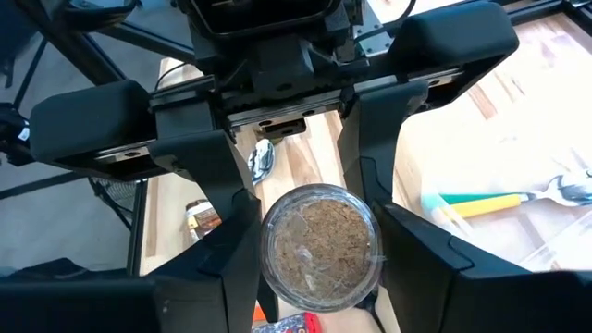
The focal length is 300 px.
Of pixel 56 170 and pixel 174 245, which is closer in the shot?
pixel 174 245

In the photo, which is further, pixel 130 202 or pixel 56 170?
pixel 56 170

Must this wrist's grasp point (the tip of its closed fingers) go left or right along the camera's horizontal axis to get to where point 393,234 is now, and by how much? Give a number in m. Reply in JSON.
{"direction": "right", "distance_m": 0.017}

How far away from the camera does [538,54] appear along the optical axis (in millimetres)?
456

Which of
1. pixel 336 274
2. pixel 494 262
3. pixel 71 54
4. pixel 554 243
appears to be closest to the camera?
pixel 494 262

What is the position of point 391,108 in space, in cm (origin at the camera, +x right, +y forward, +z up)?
(3.7, 11.3, 2.1)

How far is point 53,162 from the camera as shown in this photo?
0.347 ft

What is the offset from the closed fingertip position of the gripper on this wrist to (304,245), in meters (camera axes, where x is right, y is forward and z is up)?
(-0.008, -0.021, -0.005)

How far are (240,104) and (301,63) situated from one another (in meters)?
0.03

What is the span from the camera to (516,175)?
1.220 ft

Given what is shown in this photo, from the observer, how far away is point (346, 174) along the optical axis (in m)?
0.15

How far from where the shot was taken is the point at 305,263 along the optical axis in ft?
0.28

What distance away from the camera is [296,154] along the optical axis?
0.46 m

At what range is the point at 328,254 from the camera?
87 millimetres

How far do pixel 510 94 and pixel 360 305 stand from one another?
0.36m

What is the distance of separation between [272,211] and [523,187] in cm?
39.3

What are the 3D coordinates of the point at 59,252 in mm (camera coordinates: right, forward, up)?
(-1141, 1447, -430)

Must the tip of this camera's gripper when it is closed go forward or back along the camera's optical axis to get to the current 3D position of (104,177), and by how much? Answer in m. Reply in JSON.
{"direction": "forward", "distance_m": 0.025}

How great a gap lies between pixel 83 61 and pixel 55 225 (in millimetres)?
1544

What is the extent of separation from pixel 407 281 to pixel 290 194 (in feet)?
0.13

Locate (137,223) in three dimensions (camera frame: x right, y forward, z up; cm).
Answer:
(-23.6, 44.9, -8.8)

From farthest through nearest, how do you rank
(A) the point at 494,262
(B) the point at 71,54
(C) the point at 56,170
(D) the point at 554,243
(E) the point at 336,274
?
(C) the point at 56,170, (B) the point at 71,54, (D) the point at 554,243, (E) the point at 336,274, (A) the point at 494,262

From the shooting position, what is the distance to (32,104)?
6.953 feet

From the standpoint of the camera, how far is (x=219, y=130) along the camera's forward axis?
0.360ft

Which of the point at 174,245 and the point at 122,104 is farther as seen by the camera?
the point at 174,245

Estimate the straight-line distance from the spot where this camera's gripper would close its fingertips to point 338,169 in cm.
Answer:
32.3

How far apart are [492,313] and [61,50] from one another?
1.679ft
